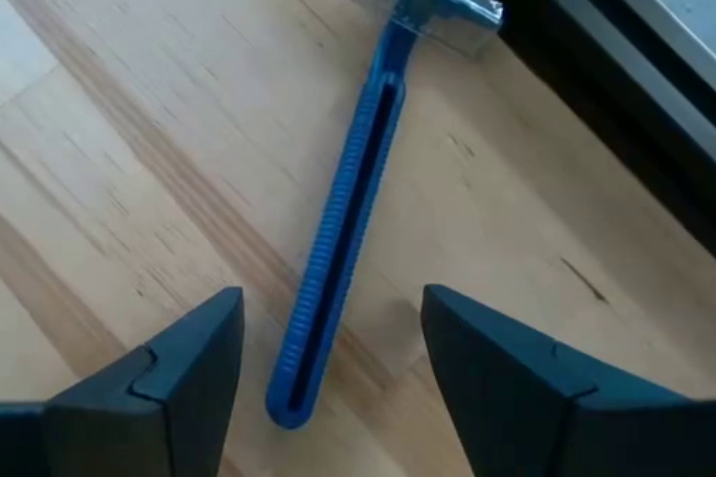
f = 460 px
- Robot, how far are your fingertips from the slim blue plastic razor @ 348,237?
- 1.5 centimeters
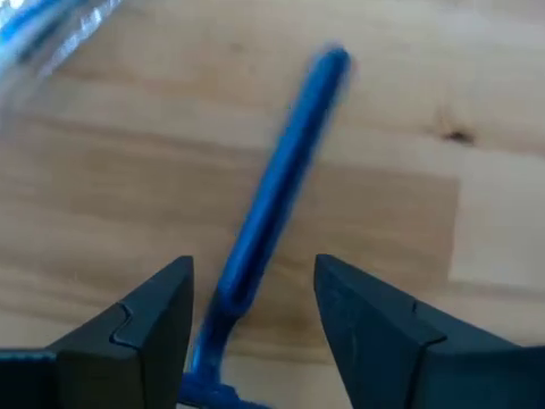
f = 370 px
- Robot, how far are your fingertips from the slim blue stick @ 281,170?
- 3.1 centimeters
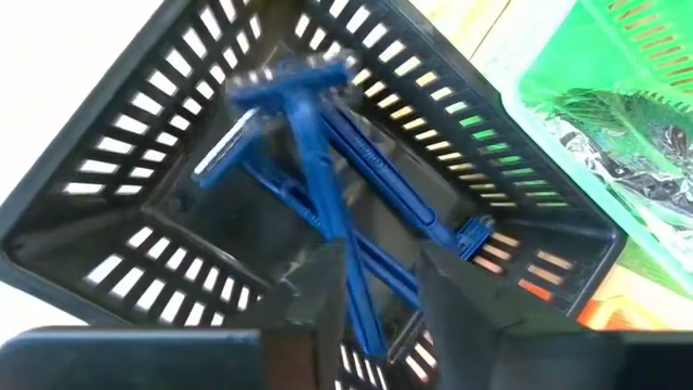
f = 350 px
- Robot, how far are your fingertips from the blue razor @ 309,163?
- 3.8 centimeters
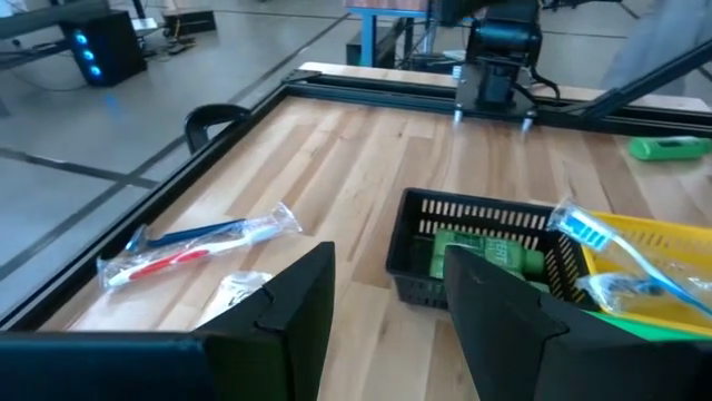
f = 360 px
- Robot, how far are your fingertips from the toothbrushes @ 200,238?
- 29.8 centimeters
